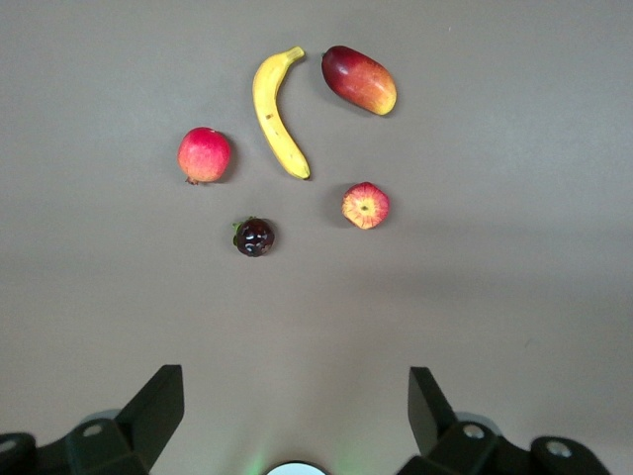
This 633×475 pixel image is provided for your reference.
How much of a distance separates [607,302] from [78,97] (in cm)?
92.6

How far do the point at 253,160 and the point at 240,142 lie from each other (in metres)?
0.035

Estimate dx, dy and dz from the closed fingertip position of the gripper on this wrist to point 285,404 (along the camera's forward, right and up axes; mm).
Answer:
(528, -52, -232)

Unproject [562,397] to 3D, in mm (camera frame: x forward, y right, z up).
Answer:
(679, 434, -278)

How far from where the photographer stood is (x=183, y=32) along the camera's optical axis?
57.3 cm

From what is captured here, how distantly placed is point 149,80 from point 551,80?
0.615 meters

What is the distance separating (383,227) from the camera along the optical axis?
0.627 m

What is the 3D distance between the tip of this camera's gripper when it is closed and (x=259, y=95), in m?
0.481

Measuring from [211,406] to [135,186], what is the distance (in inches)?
16.14

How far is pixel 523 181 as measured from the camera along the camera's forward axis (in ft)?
1.991

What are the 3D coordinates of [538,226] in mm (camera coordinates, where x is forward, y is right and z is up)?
(620, 356, 25)

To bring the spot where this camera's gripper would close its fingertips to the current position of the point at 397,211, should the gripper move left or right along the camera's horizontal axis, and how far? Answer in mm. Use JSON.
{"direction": "right", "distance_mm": 136}

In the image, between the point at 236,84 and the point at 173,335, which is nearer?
the point at 236,84

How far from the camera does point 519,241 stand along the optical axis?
62.6 cm

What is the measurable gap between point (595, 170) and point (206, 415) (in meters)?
0.782

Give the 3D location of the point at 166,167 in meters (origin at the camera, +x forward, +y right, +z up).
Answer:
(0.614, -0.246, 0.119)

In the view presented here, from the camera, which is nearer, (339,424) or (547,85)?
(547,85)

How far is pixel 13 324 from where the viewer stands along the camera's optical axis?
0.670 meters

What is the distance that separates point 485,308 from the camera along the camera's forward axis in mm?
650

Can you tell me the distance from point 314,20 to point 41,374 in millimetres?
767

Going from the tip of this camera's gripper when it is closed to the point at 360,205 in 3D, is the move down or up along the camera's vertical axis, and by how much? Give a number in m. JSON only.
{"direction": "up", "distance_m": 0.115}

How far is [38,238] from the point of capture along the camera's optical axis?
0.640m

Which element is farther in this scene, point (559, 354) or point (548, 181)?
point (559, 354)

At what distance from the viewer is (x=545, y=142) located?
0.595 metres

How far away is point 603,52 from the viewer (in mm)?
569
